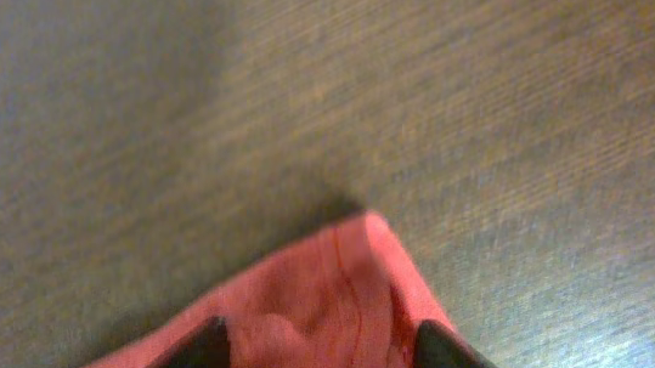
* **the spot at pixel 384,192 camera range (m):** 0.112
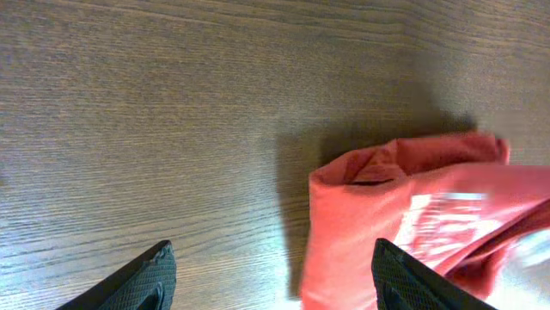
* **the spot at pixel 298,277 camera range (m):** 0.262
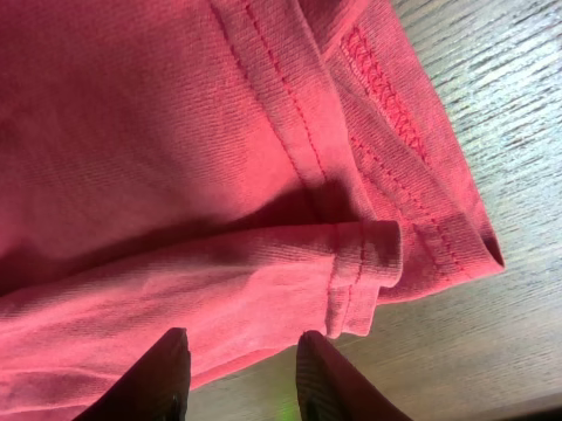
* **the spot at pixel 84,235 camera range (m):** 0.111
